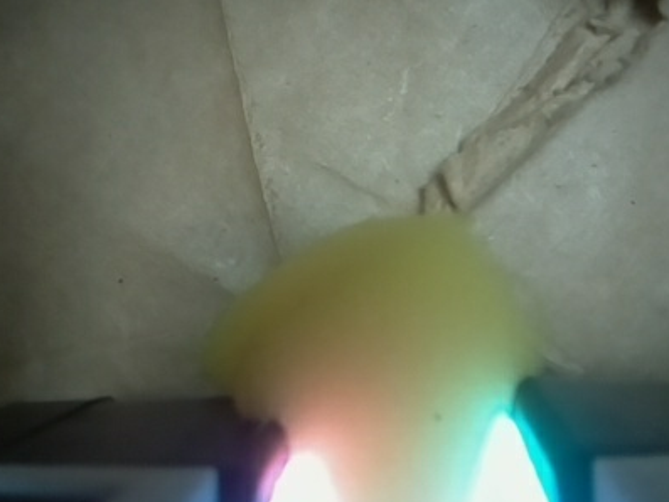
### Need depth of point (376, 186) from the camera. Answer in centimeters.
Around 7.1 cm.

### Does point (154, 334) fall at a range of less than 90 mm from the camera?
Yes

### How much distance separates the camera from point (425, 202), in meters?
About 0.070 m.

